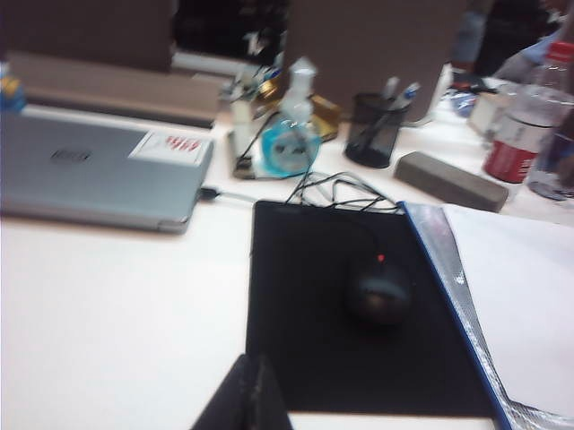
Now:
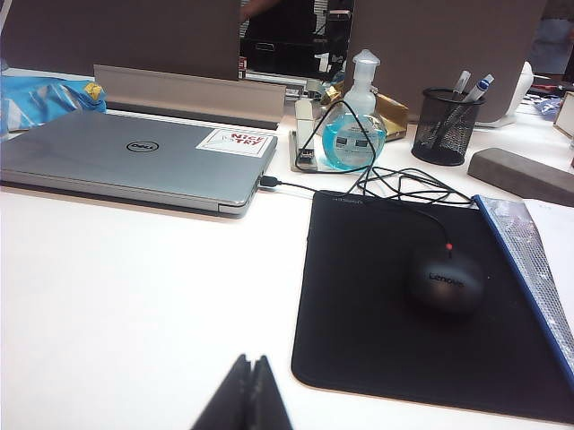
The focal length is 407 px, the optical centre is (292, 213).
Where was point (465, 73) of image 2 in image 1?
[391, 79]
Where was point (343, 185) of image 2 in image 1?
[282, 194]
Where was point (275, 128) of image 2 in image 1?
[210, 127]
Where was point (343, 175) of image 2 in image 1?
[281, 181]
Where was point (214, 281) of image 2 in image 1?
[161, 308]
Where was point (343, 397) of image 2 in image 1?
[292, 417]
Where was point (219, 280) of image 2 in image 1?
[165, 306]
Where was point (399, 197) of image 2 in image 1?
[334, 206]
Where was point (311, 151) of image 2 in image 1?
[250, 159]
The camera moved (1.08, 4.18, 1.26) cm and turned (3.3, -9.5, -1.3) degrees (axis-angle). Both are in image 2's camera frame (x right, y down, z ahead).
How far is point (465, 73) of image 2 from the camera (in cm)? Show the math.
Same point in image 1: (391, 79)
Lens distortion: small
Without the rotation = (391, 79) rotated by (-3.3, 9.5, 1.3) degrees = (467, 101)
Parallax in y = 101 - 73 = 28 px
Pixels from centre = 101 - 213 = -112 px
Depth = (focal length * move down - pixels from centre * move ahead) / parallax = (407 * 4.18 - (-112) * 1.26) / 28 = (1701.26 - (-141.12)) / 28 = 1842.38 / 28 = 65.8 cm
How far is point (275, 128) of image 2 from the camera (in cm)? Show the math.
Same point in image 1: (210, 127)
Lens distortion: small
Without the rotation = (210, 127) rotated by (-3.3, 9.5, 1.3) degrees = (281, 152)
Parallax in y = 152 - 128 = 24 px
Pixels from centre = 152 - 213 = -61 px
Depth = (focal length * move down - pixels from centre * move ahead) / parallax = (407 * 4.18 - (-61) * 1.26) / 24 = (1701.26 - (-76.86)) / 24 = 1778.12 / 24 = 74.1 cm
